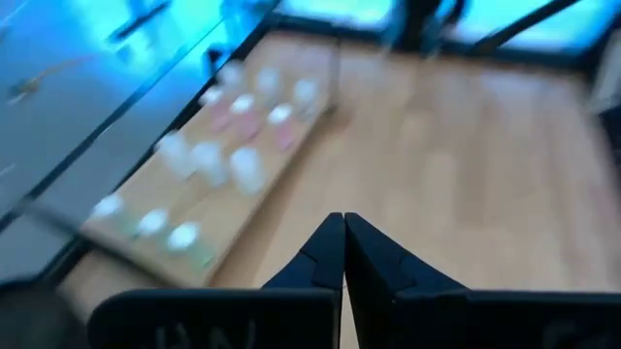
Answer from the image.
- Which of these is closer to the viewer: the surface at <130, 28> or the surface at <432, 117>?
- Should be the surface at <432, 117>.
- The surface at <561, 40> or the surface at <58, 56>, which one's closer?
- Looks like the surface at <561, 40>.
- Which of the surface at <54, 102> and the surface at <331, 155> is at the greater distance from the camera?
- The more distant is the surface at <54, 102>.
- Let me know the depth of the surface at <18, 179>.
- Around 1.65 m.
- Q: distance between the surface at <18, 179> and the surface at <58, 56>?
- Roughly 1.26 m.
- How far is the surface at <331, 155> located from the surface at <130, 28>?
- The distance is about 2.90 m.
